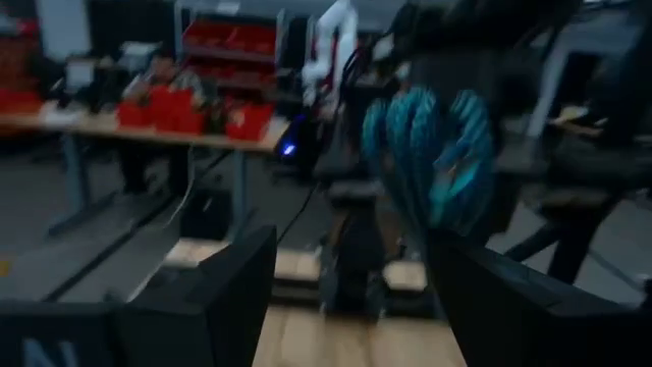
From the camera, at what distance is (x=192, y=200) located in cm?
255.4

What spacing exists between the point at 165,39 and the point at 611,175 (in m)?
5.02

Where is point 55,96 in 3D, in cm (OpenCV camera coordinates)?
(-210.4, -69.6, 251.4)

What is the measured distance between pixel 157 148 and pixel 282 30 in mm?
2151

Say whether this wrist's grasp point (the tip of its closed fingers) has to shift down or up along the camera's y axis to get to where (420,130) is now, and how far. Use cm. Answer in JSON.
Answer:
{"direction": "up", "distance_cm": 3.7}

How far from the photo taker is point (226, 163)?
3.87 metres

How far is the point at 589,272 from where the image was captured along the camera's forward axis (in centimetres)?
261.5

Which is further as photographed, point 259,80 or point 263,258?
point 259,80

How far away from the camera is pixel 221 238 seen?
2.36 meters

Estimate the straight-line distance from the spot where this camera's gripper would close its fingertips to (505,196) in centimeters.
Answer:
12.0

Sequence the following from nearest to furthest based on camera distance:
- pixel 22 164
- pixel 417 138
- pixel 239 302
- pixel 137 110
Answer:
1. pixel 239 302
2. pixel 417 138
3. pixel 137 110
4. pixel 22 164

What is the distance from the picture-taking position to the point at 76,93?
2.51 m

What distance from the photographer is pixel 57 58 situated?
3.48 meters

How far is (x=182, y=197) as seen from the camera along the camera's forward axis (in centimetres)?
282.1

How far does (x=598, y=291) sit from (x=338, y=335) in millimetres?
2721

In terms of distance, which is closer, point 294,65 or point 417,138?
point 417,138

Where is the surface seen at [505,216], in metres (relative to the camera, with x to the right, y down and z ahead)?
(0.108, 0.018, 0.201)

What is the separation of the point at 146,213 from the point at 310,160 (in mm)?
1653

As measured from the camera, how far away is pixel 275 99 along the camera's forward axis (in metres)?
3.44

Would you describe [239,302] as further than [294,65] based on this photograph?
No

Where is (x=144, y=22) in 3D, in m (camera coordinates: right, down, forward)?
(-2.366, -2.101, 4.190)

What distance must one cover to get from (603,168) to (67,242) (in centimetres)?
286.2

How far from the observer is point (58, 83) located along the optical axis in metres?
3.23

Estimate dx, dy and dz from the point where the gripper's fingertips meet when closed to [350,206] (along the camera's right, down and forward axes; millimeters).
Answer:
(7, -4, 147)

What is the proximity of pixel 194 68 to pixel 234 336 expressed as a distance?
4772 mm

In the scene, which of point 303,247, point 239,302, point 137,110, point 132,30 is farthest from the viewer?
point 132,30

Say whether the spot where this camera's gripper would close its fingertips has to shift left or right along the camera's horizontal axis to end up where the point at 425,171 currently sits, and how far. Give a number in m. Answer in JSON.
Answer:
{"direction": "right", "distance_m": 0.021}
